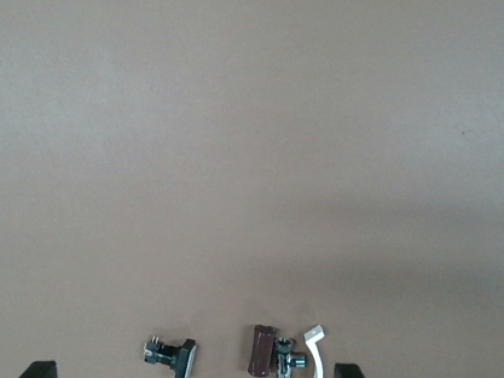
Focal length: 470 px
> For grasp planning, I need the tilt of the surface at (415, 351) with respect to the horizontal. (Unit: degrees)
0°
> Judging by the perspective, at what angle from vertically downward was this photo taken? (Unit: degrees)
6°
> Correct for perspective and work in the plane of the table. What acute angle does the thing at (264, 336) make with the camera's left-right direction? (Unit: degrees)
81°
